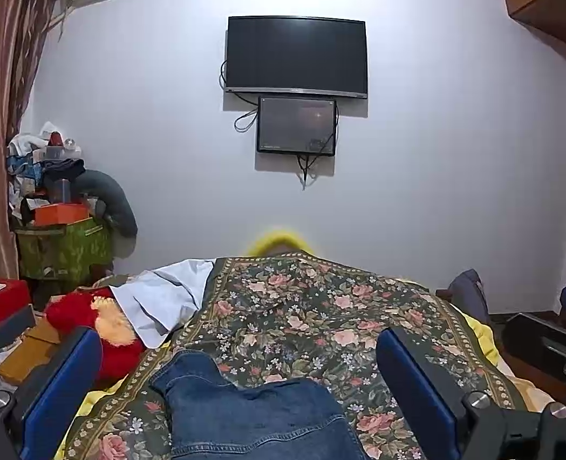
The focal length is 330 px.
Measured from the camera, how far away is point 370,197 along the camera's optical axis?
5.841ft

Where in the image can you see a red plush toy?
[89, 319]

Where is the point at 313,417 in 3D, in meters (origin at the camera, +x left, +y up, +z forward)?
(-0.050, -0.263, 0.416)

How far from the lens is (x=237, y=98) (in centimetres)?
168.8

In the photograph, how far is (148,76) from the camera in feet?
5.450

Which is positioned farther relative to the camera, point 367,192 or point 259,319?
point 367,192

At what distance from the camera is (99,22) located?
158.2 cm

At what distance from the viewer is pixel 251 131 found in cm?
172.5

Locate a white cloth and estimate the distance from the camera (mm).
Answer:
(168,298), 844 mm

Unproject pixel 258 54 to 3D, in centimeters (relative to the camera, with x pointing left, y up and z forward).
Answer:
(10.6, 92.8, 157.9)

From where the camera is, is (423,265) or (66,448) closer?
(66,448)

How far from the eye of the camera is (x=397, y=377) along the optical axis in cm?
9.8

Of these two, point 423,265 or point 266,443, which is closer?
point 266,443

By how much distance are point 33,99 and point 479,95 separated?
2.888 metres

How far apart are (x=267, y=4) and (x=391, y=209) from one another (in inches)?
53.14

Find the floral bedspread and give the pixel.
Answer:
(346, 314)

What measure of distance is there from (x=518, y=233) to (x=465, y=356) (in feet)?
5.351

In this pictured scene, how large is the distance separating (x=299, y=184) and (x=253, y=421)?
1.469 metres

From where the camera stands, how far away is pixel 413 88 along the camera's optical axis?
1.646 m

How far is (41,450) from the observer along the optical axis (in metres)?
0.053
